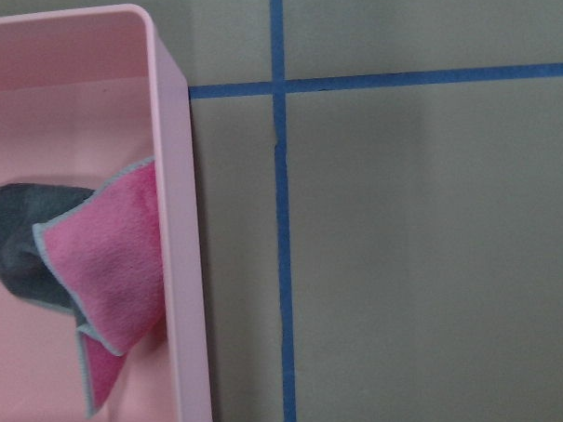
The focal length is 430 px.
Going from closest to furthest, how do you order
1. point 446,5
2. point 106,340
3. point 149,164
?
point 149,164 → point 106,340 → point 446,5

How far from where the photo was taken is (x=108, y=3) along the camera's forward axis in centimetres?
34.7

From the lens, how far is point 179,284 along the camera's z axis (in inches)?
10.43

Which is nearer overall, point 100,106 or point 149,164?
point 149,164

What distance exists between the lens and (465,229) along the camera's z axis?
1.109ft

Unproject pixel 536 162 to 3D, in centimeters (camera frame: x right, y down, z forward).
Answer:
(19.7, -3.8, 33.4)

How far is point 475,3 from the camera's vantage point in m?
0.332

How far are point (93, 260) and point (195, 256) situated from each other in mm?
73

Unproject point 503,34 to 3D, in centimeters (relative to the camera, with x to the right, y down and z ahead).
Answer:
(17.1, -13.6, 33.1)

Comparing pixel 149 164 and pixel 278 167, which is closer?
pixel 149 164

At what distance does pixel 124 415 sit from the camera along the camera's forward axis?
35.5 cm

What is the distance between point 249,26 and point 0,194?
239mm

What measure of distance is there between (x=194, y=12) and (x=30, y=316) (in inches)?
11.23

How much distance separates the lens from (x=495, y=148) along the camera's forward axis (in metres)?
0.335

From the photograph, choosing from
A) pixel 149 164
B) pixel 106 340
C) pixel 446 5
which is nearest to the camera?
pixel 149 164

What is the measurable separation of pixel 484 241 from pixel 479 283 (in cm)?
3.3

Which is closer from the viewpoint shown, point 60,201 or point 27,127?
point 60,201

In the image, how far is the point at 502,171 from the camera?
0.335 metres

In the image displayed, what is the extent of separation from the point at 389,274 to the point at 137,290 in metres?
0.190

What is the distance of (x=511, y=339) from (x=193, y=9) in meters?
0.363

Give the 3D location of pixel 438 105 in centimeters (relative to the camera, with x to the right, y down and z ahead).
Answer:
(12.2, -8.2, 33.6)

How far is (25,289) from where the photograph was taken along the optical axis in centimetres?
34.7

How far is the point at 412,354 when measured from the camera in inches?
13.52
